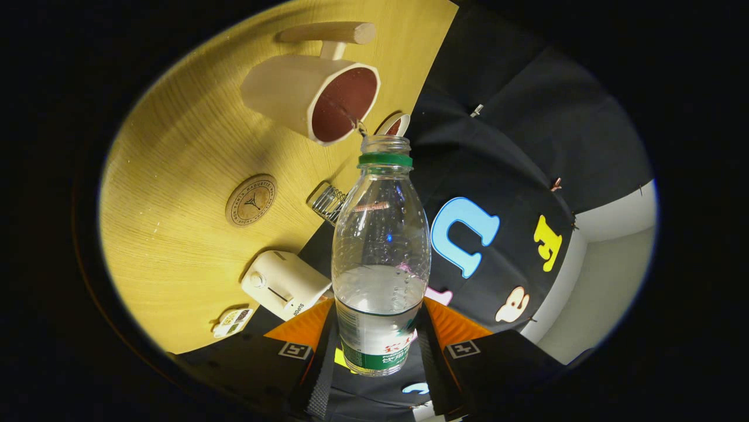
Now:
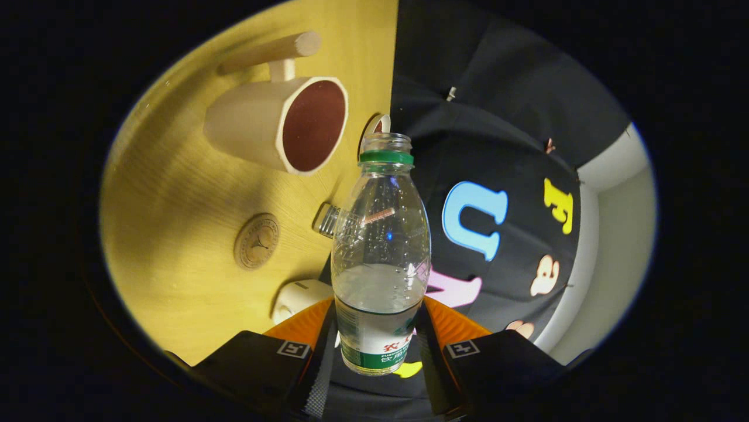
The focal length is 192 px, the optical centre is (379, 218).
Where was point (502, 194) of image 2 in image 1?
[495, 219]
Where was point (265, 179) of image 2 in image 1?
[279, 143]
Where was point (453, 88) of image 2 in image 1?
[480, 105]
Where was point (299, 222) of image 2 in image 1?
[296, 193]
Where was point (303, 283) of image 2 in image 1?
[282, 255]
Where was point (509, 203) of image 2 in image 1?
[500, 228]
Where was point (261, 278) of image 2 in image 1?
[243, 238]
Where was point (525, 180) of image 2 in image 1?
[521, 211]
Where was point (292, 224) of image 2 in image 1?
[289, 193]
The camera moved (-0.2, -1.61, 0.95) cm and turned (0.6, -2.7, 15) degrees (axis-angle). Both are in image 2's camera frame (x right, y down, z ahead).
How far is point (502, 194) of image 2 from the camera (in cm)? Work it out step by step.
Match in image 1: (495, 219)
Lens distortion: too large to triangulate
Depth by eye ≈ 72.7 cm
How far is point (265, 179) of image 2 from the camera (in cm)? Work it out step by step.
Match in image 1: (279, 143)
Lens distortion: too large to triangulate
Depth by eye ≈ 19.6 cm
